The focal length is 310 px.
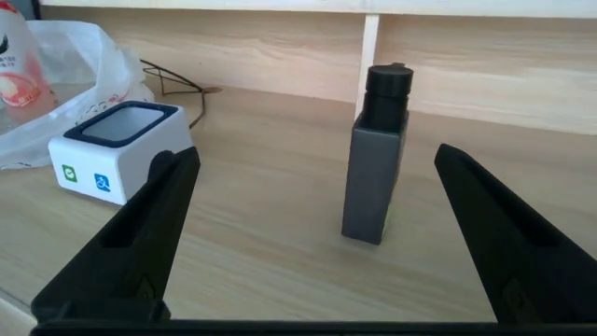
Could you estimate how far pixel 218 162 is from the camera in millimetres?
373

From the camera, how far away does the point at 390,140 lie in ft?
0.664

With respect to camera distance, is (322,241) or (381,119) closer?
(381,119)

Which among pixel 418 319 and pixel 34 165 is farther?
pixel 34 165

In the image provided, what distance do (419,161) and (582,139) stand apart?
248 mm

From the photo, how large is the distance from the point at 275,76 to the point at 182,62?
0.790 feet

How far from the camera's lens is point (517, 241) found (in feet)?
0.249

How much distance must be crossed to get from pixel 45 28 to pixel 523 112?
29.03 inches

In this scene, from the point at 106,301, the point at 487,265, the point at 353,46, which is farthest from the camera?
the point at 353,46

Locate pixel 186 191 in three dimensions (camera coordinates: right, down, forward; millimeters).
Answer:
(-38, 7, 106)

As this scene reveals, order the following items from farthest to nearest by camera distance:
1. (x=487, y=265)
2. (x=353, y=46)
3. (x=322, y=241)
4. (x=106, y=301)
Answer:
1. (x=353, y=46)
2. (x=322, y=241)
3. (x=487, y=265)
4. (x=106, y=301)

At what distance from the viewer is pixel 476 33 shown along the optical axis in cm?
41.9

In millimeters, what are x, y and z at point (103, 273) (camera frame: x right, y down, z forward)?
(-43, 23, 68)

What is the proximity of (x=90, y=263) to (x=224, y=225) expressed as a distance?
0.210m

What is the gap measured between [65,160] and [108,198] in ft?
0.183

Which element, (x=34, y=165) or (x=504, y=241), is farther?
(x=34, y=165)

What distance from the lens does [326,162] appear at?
367mm

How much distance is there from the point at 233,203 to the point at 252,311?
0.119 m

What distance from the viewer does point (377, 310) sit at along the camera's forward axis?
0.207m

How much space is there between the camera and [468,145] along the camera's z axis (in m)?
0.400

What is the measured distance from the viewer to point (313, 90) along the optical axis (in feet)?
1.885

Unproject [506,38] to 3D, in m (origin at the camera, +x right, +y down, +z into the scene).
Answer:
(0.284, -0.180, 0.407)

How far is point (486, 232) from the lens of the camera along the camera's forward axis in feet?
0.286
